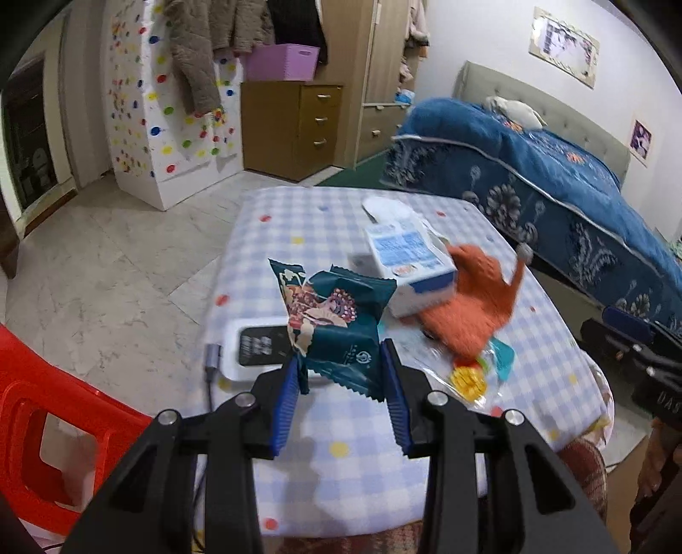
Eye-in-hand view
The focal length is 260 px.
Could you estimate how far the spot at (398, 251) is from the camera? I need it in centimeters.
roughly 25.3 centimeters
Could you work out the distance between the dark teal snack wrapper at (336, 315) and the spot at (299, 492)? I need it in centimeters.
roughly 12.8 centimeters
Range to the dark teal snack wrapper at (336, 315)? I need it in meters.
roughly 0.117 meters
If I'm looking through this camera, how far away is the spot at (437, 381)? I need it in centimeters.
roughly 20.3 centimeters
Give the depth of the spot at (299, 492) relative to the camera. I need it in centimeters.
roughly 13.4 centimeters
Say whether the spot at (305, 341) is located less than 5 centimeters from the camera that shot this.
no
